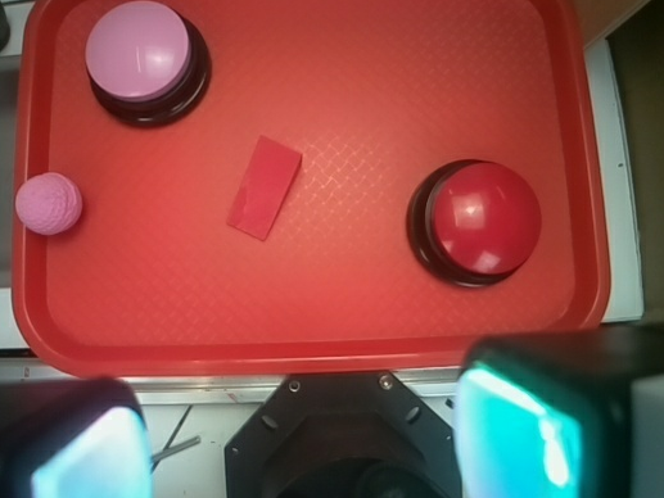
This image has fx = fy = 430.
Q: What is the direct line distance between the spot at pixel <600, 173> and the spot at pixel <507, 91>?
[1] 17.1 centimeters [2] 8.7 centimeters
A: 2
Q: For the log: distance between the spot at pixel <245, 31> and the spot at pixel <342, 53>?
[1] 1.6 centimeters [2] 7.2 centimeters [3] 0.8 centimeters [4] 3.4 centimeters
A: 2
Q: What's the camera depth reading for the spot at pixel <507, 91>?
[1] 20.4 centimeters [2] 31.1 centimeters
A: 2
Q: Estimate how far from the lens the spot at pixel <342, 53> is.
[1] 9.6 centimeters [2] 30.6 centimeters [3] 14.1 centimeters [4] 20.8 centimeters
A: 2
Q: distance camera the spot at pixel <443, 309>
[1] 15.9 centimeters [2] 29.3 centimeters
A: 2
Q: Depth estimate for the spot at pixel <245, 31>, please.
[1] 30.2 centimeters [2] 17.5 centimeters [3] 10.1 centimeters
A: 1
Q: dist the spot at pixel <500, 55> to the spot at pixel <443, 309>?
[1] 19.2 centimeters [2] 12.1 centimeters [3] 30.4 centimeters [4] 48.1 centimeters
A: 1
